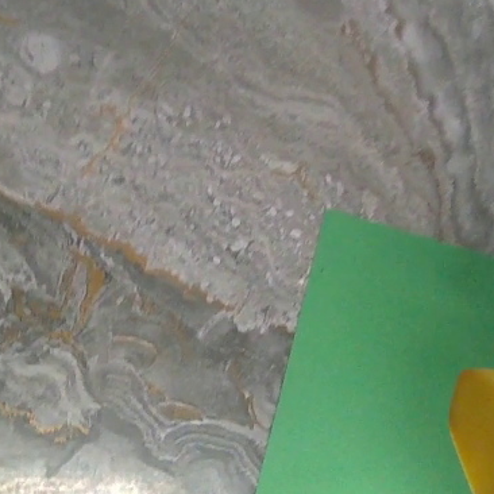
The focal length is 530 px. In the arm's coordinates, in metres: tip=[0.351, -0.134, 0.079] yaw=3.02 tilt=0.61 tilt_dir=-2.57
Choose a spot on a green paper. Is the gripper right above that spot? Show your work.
Green paper: at (412, 378)
Spot straight below the gripper: (77, 316)
Offset right in the picture ≈ 0.137 m
Offset up in the picture ≈ -0.045 m
Picture right, in the arm's axes = (cos(yaw), sin(yaw)) = (cos(3.02), sin(3.02)) = (-0.993, 0.121)
Picture up, in the arm's axes = (-sin(yaw), cos(yaw)) = (-0.121, -0.993)
Move = offset right * picture right + offset up * picture up = 0.137 * (-0.993, 0.121) + (-0.045) * (-0.121, -0.993) = (-0.131, 0.061) m
New position = tip + move = (0.351, -0.134) + (-0.131, 0.061) = (0.220, -0.073) m
Length of the move = sqrt((-0.131)^2 + 0.061^2) = 0.145 m
Lined up (within 0.02 m)? 0.145 >= 0.02, so no
